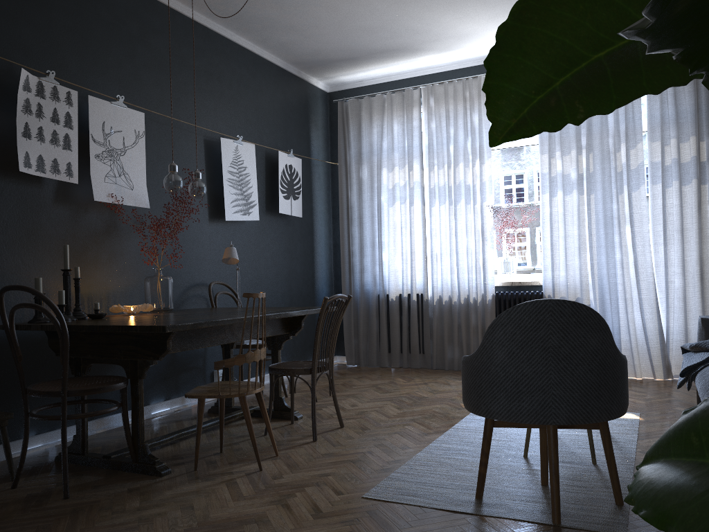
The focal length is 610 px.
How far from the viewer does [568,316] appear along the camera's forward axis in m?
2.16

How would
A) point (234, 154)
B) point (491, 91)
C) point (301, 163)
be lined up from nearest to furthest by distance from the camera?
point (491, 91) → point (234, 154) → point (301, 163)

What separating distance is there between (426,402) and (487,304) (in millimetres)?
1605

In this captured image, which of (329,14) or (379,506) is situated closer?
(379,506)

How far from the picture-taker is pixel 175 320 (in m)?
3.03

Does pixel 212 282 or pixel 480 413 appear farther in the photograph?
pixel 212 282

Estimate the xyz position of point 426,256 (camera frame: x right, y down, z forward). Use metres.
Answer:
(0.71, -0.19, 5.99)

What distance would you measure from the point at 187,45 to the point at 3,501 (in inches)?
135

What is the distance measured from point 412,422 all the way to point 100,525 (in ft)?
6.58

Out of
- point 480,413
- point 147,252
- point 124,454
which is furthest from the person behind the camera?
point 147,252

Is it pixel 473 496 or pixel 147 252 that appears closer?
pixel 473 496

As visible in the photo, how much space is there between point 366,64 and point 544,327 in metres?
4.48

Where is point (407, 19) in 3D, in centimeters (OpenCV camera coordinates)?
(43, -208, 499)

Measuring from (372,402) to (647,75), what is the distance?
13.6 ft

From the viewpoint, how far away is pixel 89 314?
131 inches

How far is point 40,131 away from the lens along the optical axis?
135 inches

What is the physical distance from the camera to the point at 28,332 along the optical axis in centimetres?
343

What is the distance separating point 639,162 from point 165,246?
3.90 metres

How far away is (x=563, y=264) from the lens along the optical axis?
5.46m

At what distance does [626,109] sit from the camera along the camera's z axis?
518 cm

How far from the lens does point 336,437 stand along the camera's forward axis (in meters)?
3.51

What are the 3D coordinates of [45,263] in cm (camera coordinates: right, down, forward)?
(-178, -7, 354)

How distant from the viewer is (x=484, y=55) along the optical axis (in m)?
5.86
